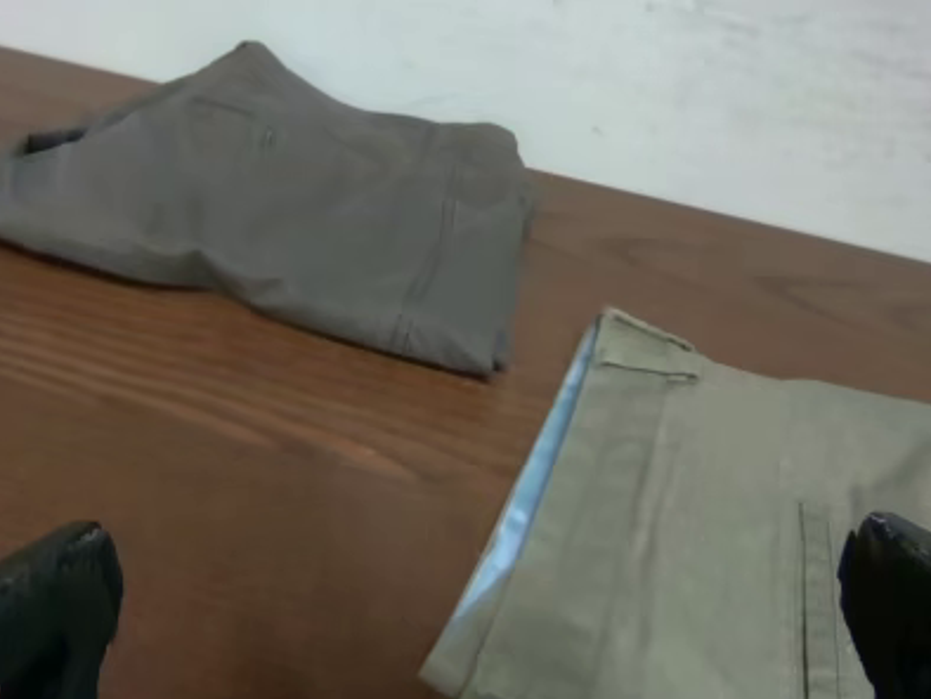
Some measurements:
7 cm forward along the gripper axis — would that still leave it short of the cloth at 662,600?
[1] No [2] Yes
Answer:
[2]
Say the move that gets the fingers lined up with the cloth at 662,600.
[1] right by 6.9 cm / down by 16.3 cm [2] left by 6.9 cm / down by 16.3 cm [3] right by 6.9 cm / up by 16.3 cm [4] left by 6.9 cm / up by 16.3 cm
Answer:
[1]
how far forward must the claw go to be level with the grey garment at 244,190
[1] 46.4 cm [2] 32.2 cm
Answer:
[2]
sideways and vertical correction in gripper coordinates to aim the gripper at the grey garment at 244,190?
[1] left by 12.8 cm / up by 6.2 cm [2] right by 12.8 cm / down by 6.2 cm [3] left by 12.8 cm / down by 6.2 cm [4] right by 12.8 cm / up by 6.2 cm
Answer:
[3]
